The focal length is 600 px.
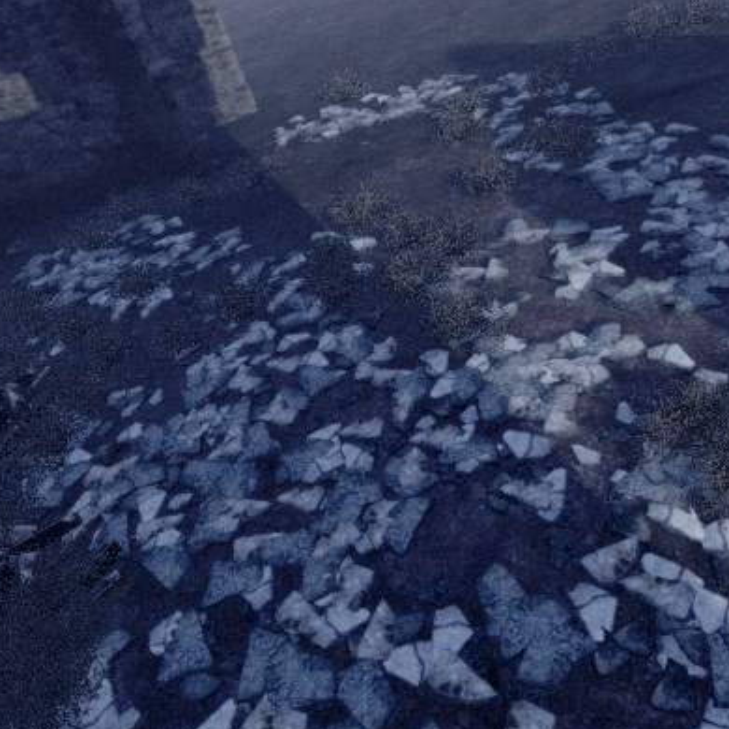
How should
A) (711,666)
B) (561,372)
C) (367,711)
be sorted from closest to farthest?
(711,666)
(367,711)
(561,372)

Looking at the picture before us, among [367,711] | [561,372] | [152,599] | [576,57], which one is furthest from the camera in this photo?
[576,57]

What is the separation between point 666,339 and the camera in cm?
624

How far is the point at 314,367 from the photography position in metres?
7.60

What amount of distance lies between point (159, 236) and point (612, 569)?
11.0 metres

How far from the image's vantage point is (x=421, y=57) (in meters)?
17.6

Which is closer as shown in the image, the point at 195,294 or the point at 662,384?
the point at 662,384

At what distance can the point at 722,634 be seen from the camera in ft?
12.4

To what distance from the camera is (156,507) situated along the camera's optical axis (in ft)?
21.5

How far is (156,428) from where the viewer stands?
7590 millimetres

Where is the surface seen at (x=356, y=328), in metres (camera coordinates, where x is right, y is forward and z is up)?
(-0.07, 8.03, 0.45)

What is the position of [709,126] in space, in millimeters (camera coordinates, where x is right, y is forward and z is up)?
(5681, 9641, 3872)

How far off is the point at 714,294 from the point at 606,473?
2.89 metres

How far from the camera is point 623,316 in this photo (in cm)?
672

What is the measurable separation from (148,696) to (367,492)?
2491 millimetres

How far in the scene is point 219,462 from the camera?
268 inches

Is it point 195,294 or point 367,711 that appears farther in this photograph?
point 195,294

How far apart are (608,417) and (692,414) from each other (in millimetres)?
853

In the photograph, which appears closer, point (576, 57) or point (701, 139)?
point (701, 139)

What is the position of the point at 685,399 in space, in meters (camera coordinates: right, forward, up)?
(3.03, 5.36, -0.33)

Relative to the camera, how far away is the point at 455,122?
1205 centimetres

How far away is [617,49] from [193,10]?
10.5 meters

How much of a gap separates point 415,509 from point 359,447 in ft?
3.67
